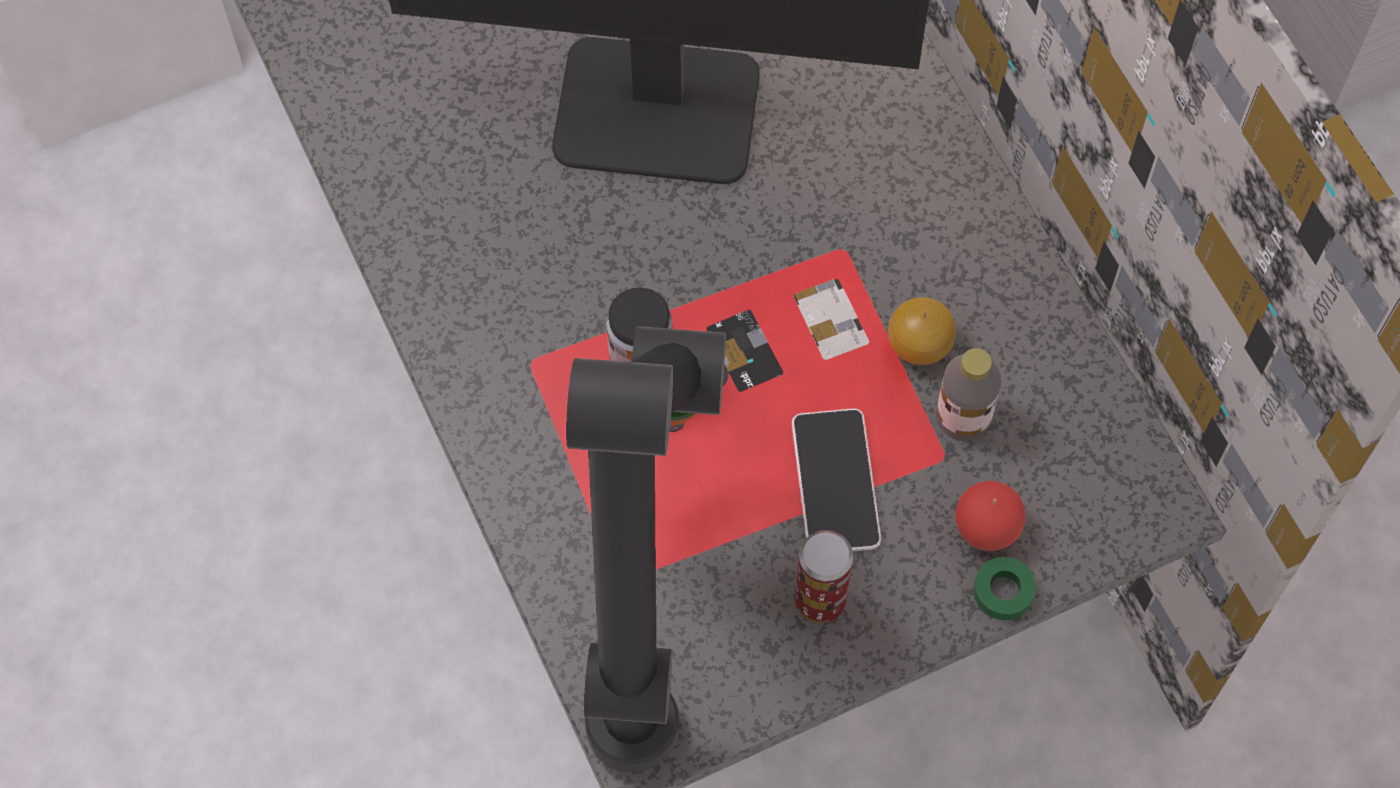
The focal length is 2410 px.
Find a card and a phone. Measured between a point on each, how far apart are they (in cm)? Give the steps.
Card: at (831, 319), depth ~ 261.6 cm
Phone: at (836, 476), depth ~ 253.1 cm
Offset in the image plane ~ 16.7 cm
Depth offset = 261.6 - 253.1 = 8.5 cm
Straight-line distance = sqrt(offset in the image plane**2 + depth offset**2) = sqrt(16.7**2 + 8.5**2) = 18.7 cm
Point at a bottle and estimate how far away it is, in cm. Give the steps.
Position in the image: (968, 395)
Edge pixels: (941, 387), (996, 401)
Apparent span = sqrt((996 - 941)**2 + (401 - 387)**2) = 57 px
Physical span ~ 5.7 cm
Depth = focal length * physical span / apparent span = 2410 * 5.7 / 57 = 241.0 cm
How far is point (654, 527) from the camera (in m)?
2.039
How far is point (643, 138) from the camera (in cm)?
270.1
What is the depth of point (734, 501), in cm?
252.9
